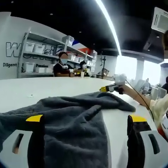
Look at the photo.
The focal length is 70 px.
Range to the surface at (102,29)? about 94.9 in
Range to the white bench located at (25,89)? about 14.7 in
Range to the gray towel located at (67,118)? about 7.9 in
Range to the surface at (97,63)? about 226.3 in
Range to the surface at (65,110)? about 9.0 in
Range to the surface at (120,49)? about 157.3 in
